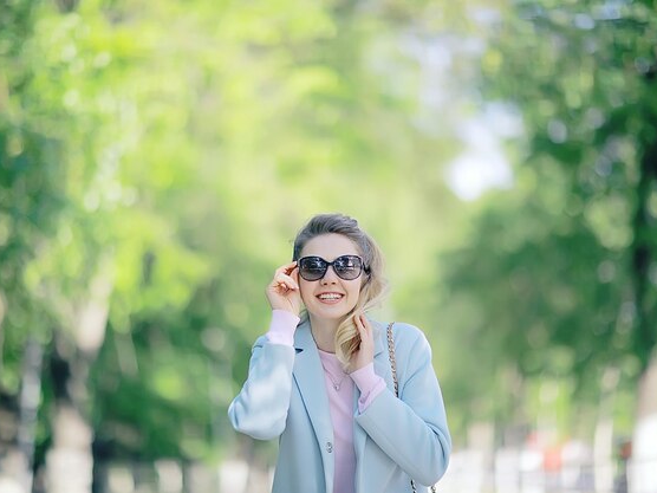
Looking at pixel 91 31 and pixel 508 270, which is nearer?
pixel 91 31

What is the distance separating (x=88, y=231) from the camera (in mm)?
15940

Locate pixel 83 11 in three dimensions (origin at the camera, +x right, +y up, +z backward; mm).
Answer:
(-2740, 2628, -15916)

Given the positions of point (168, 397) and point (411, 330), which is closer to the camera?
point (411, 330)

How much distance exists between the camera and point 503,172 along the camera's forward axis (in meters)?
27.3

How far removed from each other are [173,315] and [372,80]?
8.16 m

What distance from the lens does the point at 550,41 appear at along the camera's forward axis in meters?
13.1

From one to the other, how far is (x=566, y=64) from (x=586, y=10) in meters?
0.87

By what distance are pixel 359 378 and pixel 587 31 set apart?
9008 mm

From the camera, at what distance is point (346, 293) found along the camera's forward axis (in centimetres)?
416

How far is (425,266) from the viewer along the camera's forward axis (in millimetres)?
33574

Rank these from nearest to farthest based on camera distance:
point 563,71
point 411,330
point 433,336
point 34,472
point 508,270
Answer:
1. point 411,330
2. point 563,71
3. point 508,270
4. point 34,472
5. point 433,336

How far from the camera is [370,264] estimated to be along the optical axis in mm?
4251

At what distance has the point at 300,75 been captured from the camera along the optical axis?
21404mm

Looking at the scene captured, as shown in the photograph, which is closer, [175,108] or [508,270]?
[175,108]

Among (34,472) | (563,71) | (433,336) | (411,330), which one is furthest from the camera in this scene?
(433,336)

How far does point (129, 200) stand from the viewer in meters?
17.7

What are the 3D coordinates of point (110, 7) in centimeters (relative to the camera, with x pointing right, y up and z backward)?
(-260, 285, -1700)

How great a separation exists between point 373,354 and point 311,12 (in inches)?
624

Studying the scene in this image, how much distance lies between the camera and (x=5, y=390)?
23.2 m

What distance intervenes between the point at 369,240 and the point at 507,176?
77.8 feet

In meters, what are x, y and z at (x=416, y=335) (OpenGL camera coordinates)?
(0.26, -0.26, -4.15)

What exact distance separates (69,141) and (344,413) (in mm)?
11433
